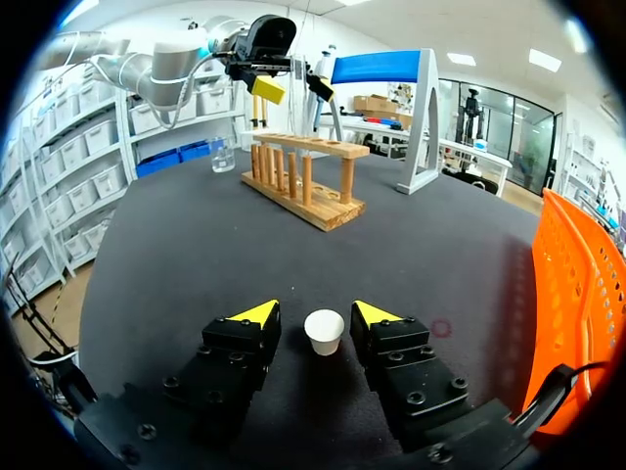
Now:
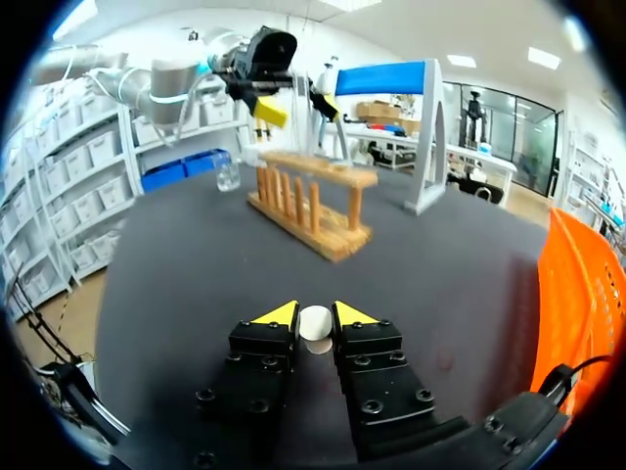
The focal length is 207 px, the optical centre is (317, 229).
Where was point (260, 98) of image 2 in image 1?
[259, 76]
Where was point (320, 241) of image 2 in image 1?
[312, 211]
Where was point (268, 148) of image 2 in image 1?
[263, 132]
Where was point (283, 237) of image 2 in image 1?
[275, 211]
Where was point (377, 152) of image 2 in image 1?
[372, 145]
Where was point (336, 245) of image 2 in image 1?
[328, 215]
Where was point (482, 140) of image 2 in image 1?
[479, 137]
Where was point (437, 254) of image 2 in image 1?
[430, 230]
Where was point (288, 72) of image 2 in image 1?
[286, 56]
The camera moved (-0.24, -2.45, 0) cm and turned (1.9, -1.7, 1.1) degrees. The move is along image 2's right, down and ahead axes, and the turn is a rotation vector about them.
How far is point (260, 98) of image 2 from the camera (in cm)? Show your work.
In image 1: (259, 76)
Lens distortion: too large to triangulate
Depth ≈ 19.0 cm
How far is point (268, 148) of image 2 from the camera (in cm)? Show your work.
In image 1: (263, 132)
Lens distortion: too large to triangulate
Depth ≈ 60.6 cm
